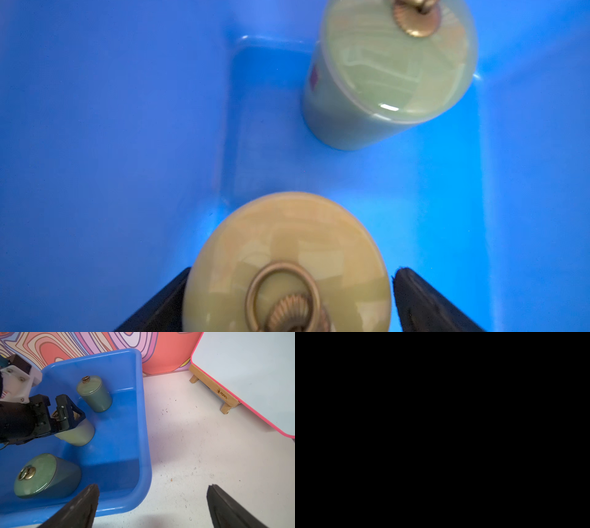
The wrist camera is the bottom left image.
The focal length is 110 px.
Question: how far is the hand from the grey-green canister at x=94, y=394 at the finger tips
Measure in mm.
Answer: 344 millimeters.

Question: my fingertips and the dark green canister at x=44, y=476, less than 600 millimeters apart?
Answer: Yes.

